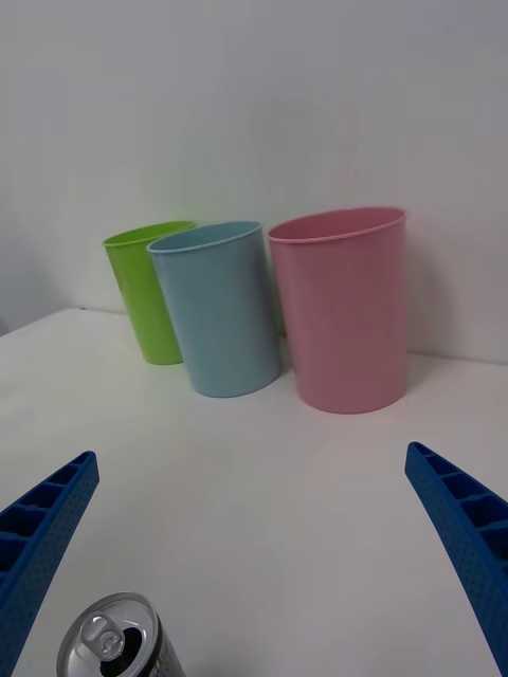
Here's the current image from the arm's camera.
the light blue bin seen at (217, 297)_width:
14.0 cm
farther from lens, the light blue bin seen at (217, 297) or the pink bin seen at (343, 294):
The light blue bin
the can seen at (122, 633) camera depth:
21.4 cm
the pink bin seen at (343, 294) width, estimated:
14.0 cm
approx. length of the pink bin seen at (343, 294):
26.0 cm
